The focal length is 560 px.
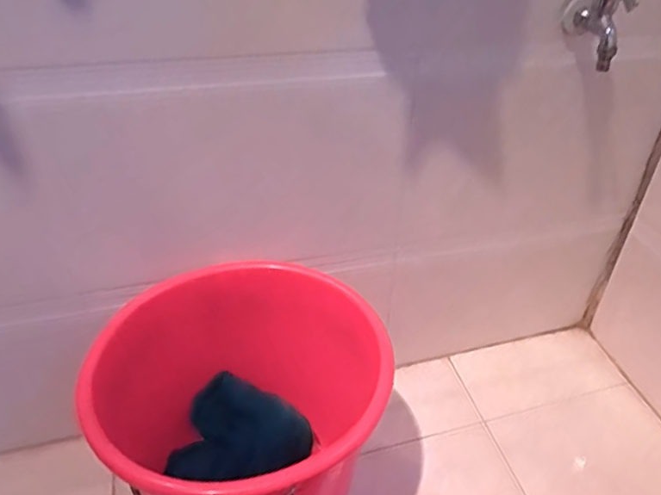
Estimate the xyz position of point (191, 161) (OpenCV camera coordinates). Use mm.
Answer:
(-182, -113, 754)

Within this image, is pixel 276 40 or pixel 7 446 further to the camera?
pixel 7 446

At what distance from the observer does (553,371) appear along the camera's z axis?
107.6cm

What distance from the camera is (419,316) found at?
993mm

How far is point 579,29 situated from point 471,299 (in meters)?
0.48

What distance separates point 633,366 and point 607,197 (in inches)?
13.34

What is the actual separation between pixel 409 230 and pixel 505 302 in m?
0.30

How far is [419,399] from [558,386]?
280 mm

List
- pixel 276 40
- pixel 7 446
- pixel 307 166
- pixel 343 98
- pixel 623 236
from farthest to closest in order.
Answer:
pixel 623 236
pixel 7 446
pixel 307 166
pixel 343 98
pixel 276 40

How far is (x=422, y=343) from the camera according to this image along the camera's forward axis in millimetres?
1046

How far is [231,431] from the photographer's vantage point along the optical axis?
782 millimetres

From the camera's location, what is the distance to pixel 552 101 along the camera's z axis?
0.80 meters

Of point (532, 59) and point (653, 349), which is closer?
point (532, 59)

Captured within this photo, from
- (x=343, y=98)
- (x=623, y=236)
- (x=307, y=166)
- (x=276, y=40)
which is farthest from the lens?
(x=623, y=236)

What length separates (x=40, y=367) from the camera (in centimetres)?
84.7

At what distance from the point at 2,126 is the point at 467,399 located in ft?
2.74

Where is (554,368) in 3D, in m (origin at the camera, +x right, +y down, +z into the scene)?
(0.440, 0.237, 1.082)

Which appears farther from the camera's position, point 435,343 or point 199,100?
point 435,343

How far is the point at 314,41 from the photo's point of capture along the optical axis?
71.6 cm

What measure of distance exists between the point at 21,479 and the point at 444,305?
29.24 inches

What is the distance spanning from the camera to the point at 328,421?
0.83 metres

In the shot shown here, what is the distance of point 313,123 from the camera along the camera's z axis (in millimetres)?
762

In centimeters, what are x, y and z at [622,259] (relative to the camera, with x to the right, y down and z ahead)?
(54.5, 2.3, 102.8)
